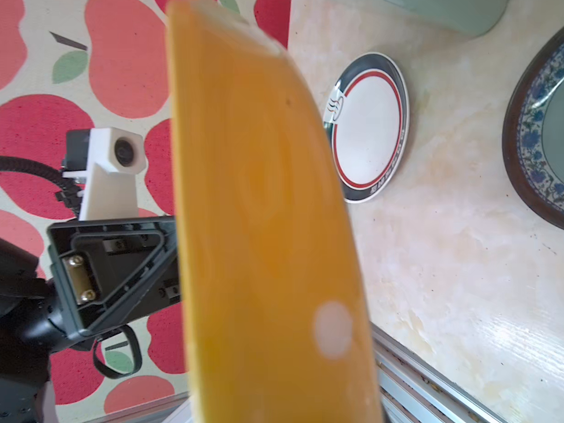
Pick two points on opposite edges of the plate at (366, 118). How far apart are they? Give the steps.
Real span ≈ 17.2 cm
Edges: (352, 62), (386, 184)
Span in pixels = √((386 - 352)² + (184 - 62)²) = 127 px
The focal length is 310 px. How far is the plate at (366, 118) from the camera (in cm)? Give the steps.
Depth = focal length · real span / span in pixels = 310 · 17.2 / 127 = 42.0 cm
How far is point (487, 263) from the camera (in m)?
0.290
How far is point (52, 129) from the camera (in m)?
0.496
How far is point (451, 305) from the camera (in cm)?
32.3
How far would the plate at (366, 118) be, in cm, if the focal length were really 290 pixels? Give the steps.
Depth = focal length · real span / span in pixels = 290 · 17.2 / 127 = 39.3 cm
